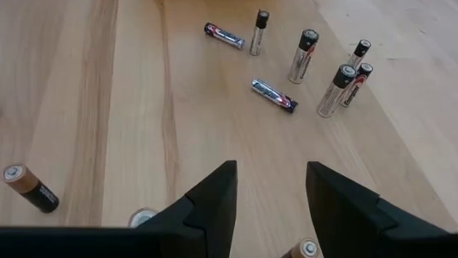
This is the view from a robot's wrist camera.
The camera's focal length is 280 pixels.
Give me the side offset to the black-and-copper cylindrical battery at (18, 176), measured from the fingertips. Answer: Left by 11.7 cm
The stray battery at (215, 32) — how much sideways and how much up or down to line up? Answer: Left by 4.3 cm / up by 4.1 cm
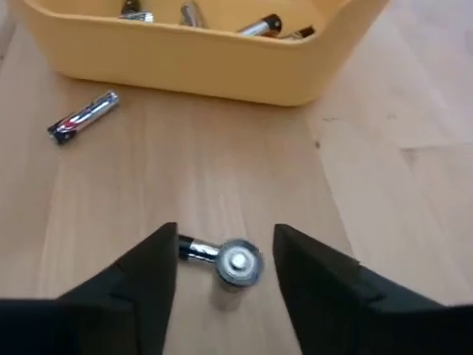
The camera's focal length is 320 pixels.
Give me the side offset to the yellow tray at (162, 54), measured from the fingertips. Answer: Left by 3.0 cm
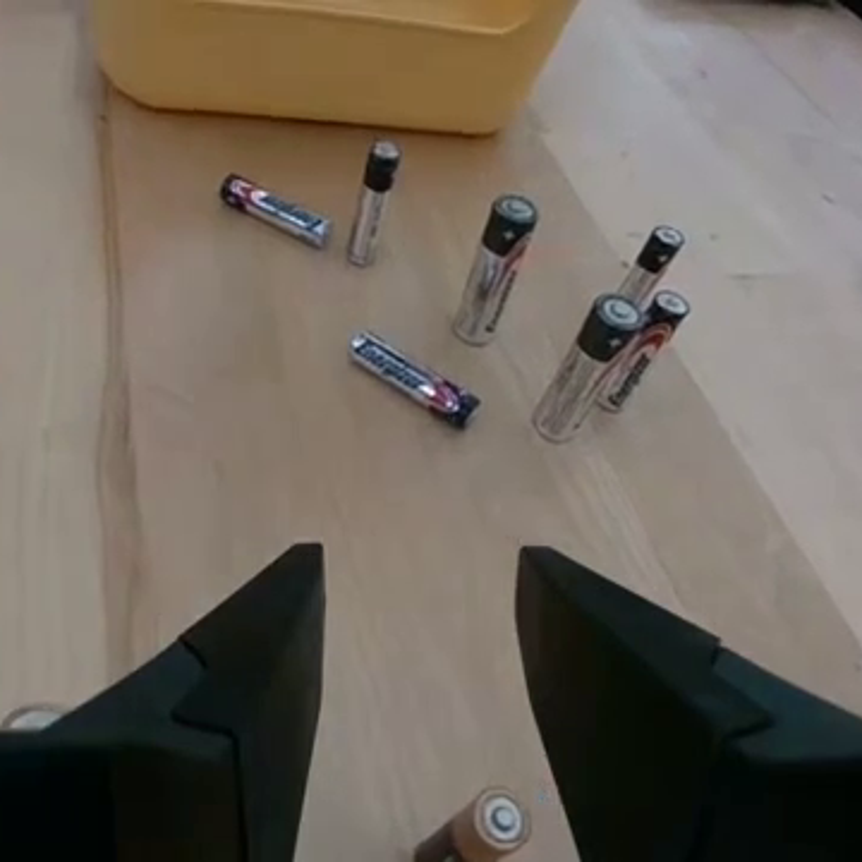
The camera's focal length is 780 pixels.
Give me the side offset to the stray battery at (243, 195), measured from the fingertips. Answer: Left by 5.0 cm
